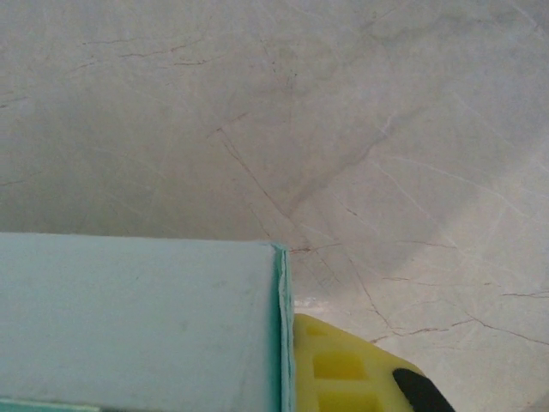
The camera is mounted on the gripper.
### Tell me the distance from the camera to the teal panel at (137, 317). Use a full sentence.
The teal panel at (137, 317) appears at a camera distance of 8 centimeters.

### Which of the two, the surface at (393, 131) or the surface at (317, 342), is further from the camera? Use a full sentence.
Of the surface at (393, 131) and the surface at (317, 342), the one farther from the camera is the surface at (393, 131).

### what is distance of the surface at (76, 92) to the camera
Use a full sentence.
Along the camera's viewing axis, the surface at (76, 92) is 12 centimeters out.

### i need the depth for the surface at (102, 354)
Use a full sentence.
The surface at (102, 354) lies at roughly 7 centimeters from the camera.

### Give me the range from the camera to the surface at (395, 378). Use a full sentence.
The camera is separated from the surface at (395, 378) by 6 centimeters.

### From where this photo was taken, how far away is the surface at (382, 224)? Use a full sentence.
Along the camera's viewing axis, the surface at (382, 224) is 14 centimeters out.

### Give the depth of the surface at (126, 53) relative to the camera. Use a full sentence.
The distance from the camera to the surface at (126, 53) comes out to 12 centimeters.

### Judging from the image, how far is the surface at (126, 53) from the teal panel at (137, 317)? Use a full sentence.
The surface at (126, 53) and the teal panel at (137, 317) sit about 9 centimeters from each other.

